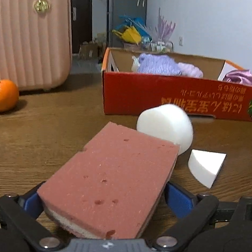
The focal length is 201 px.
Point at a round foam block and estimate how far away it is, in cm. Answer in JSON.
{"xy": [166, 127], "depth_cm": 19.0}
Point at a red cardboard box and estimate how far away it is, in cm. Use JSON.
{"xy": [163, 97], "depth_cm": 29.1}
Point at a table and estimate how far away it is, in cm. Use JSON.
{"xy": [29, 143], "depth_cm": 24.9}
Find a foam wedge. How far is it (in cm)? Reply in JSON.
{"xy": [206, 167], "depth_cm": 18.3}
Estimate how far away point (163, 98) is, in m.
0.293
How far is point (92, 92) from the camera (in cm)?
39.2
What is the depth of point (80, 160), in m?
0.141
